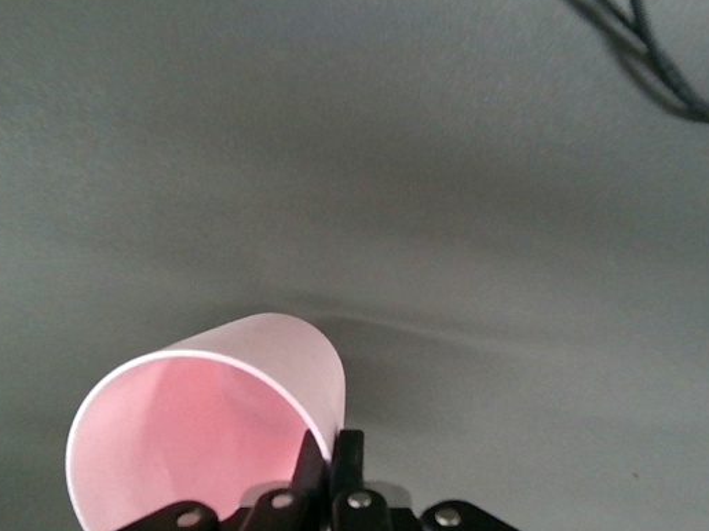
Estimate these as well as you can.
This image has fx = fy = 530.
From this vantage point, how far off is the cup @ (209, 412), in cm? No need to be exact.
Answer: 23 cm, roughly.
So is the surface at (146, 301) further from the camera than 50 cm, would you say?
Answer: No
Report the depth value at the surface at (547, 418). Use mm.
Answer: It's about 249 mm away.
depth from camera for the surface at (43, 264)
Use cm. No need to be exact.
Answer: Its depth is about 25 cm.
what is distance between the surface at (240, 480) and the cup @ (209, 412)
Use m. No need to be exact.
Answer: Best guess: 0.03 m.
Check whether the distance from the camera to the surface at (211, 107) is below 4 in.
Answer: No
